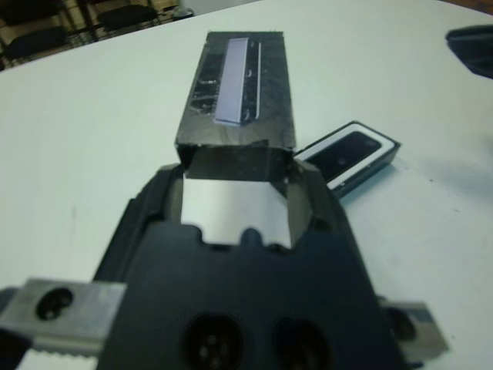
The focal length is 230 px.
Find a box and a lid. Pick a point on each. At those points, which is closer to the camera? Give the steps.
Box: pixel (350, 178), depth ≈ 19.4 cm
Lid: pixel (239, 84), depth ≈ 12.7 cm
Compare the depths: 12.7 < 19.4
Closer: lid
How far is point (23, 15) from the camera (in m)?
1.924
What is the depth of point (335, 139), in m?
0.226
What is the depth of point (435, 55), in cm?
36.9
